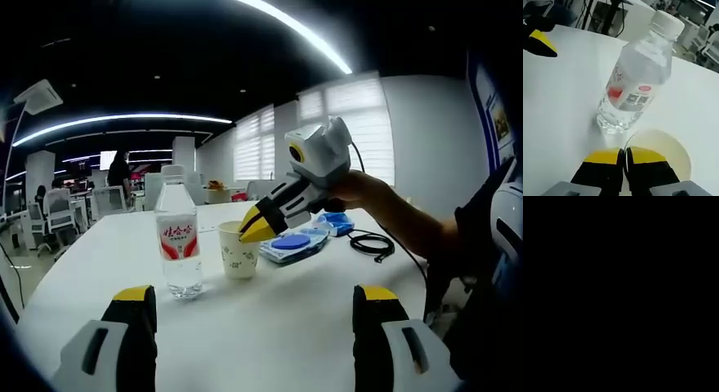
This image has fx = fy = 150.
Range to the bottle at 637,82?
A: 14.6 cm
B: 1.5 cm
C: 3.2 cm
D: 6.8 cm
-> A
Roughly how far is the bottle at 637,82 from the spot at 699,33 in the actual scene?
A: 230.5 cm
B: 343.5 cm
-> B
how far the spot at 620,157 from the spot at 708,13
A: 296.0 cm
B: 530.0 cm
-> B
What is the true 3D distance from the spot at 611,14 to the spot at 523,159?
A: 66.2 cm
B: 95.4 cm
C: 198.1 cm
D: 137.4 cm
-> A
